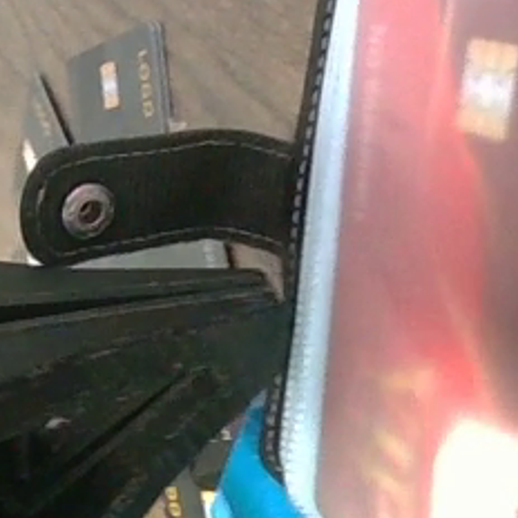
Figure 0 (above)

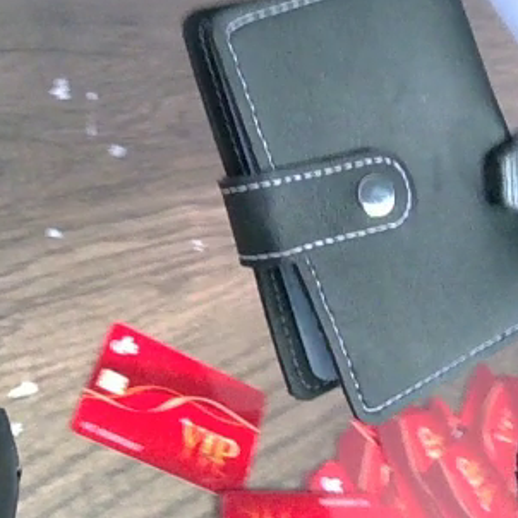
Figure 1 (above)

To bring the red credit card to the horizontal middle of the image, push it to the right.
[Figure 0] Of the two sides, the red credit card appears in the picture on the right.
